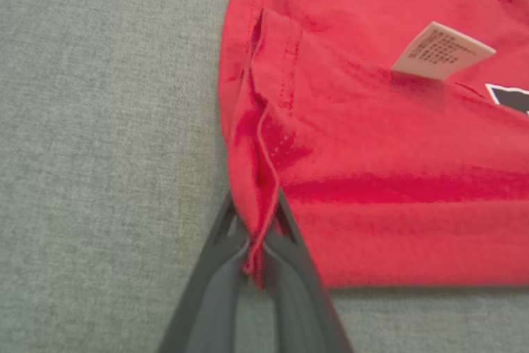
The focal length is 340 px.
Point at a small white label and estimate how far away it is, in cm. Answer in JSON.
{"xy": [441, 51], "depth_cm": 15.4}
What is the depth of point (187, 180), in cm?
11.9
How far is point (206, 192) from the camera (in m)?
0.118
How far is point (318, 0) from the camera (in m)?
0.183
